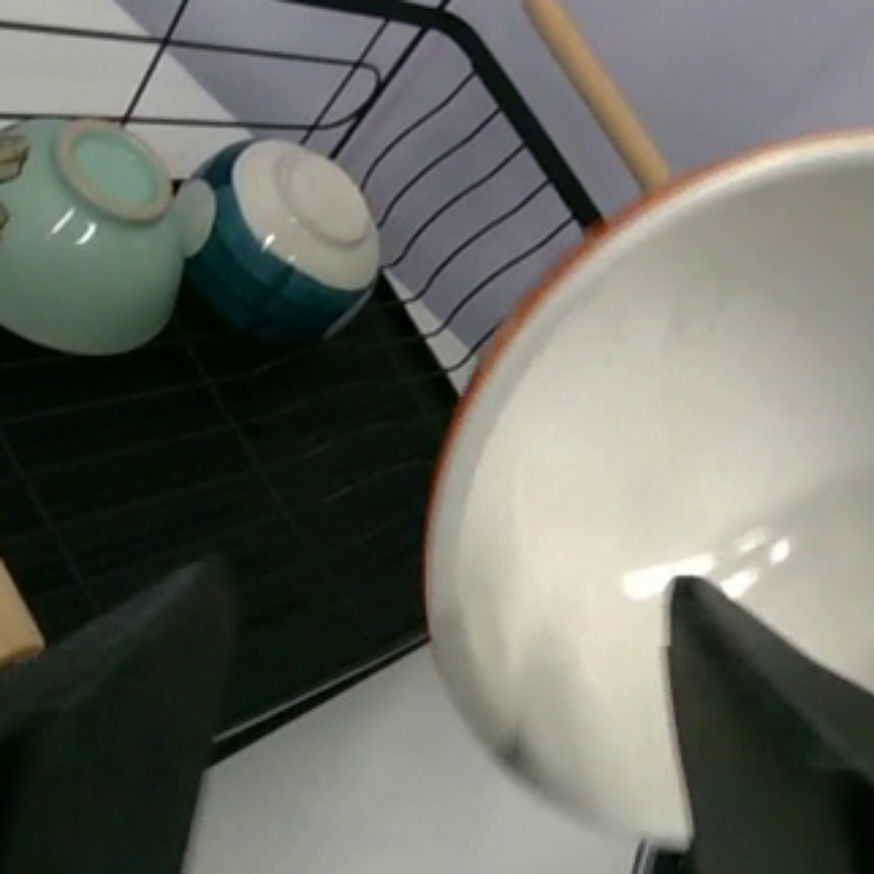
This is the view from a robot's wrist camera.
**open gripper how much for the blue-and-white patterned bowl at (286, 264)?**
10.6 centimetres

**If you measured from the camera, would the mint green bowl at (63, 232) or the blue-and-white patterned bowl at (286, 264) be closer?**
The mint green bowl

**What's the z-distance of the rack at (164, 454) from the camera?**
51.1 centimetres

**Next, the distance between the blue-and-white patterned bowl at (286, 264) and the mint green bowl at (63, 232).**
11.2 centimetres

